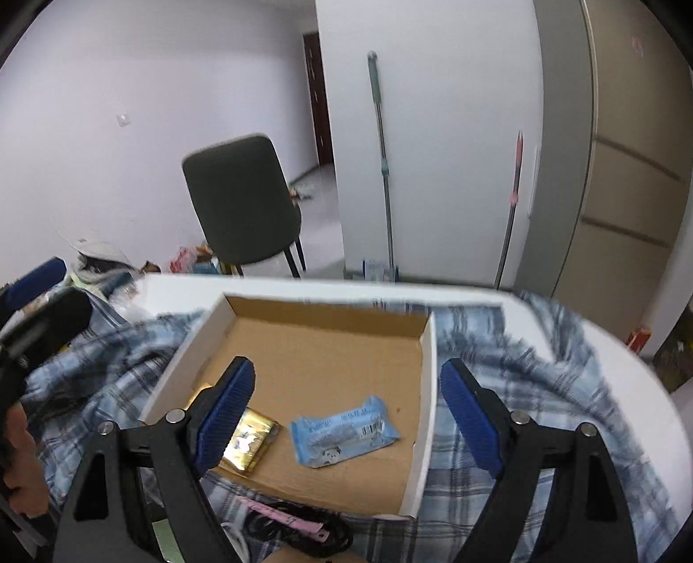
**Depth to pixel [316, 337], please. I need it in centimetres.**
~29.5 cm.

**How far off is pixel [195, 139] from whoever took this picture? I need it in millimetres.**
~1710 mm.

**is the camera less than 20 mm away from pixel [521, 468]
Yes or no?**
No.

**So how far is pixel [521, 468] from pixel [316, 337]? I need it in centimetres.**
~26.0 cm.

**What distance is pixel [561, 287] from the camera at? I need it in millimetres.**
~724 mm.

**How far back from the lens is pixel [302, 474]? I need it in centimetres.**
~17.9 cm.

